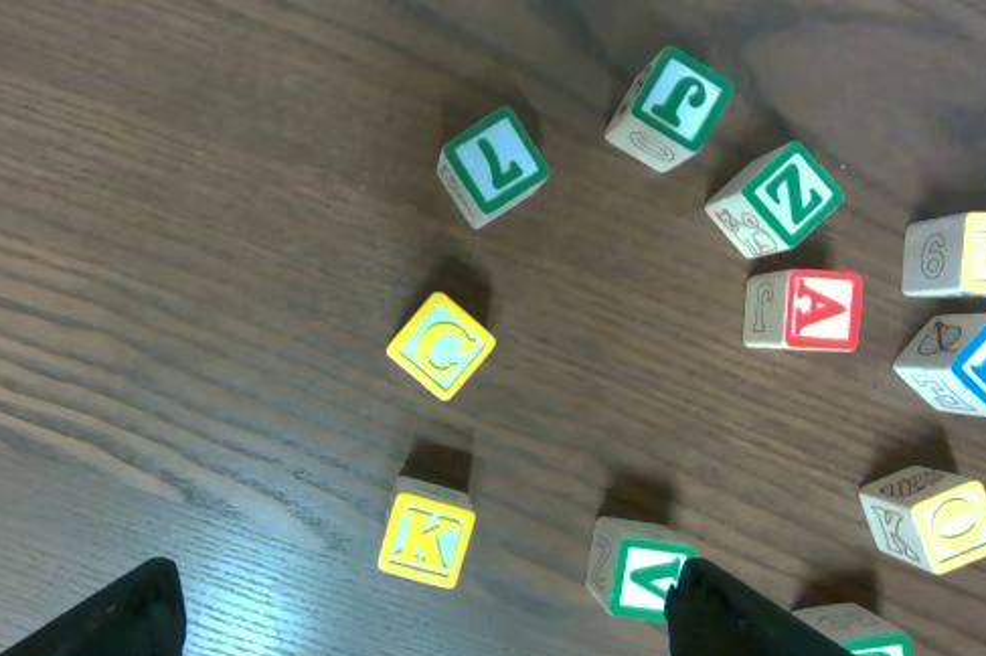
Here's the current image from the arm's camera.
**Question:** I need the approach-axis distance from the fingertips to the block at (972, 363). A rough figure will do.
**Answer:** around 6 inches

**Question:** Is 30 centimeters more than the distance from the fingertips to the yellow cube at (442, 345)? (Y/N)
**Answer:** Y

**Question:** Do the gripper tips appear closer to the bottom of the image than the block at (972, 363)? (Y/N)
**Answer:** Y

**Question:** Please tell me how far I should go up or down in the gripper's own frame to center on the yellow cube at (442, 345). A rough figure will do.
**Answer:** down 1 inch

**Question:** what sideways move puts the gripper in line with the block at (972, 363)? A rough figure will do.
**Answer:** right 8 inches

